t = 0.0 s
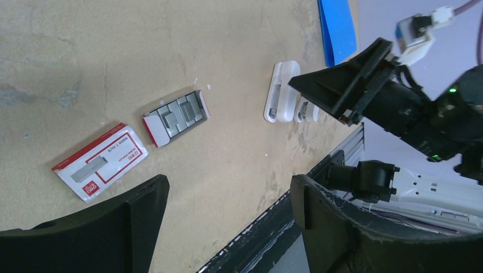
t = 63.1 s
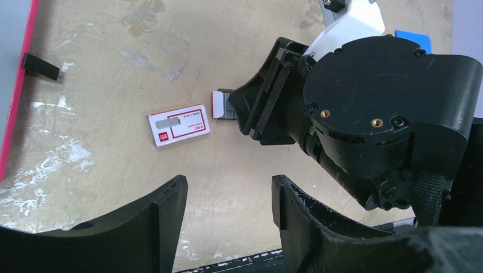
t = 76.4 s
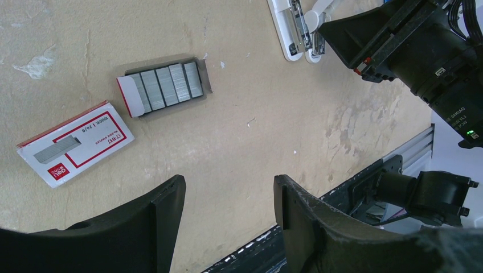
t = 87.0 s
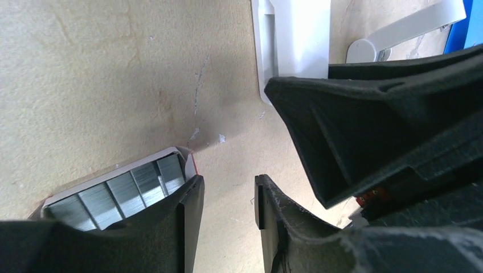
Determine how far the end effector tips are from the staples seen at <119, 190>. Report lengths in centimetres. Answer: roughly 6.3 centimeters
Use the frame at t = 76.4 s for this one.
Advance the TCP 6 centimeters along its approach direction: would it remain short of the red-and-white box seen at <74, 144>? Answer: no
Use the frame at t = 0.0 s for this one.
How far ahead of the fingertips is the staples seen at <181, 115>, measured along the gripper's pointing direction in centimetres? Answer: roughly 12.6 centimeters
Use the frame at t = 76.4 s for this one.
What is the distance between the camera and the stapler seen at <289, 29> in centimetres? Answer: roughly 30.9 centimeters
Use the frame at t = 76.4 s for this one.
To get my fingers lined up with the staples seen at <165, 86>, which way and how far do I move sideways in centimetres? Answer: left 6.6 centimeters
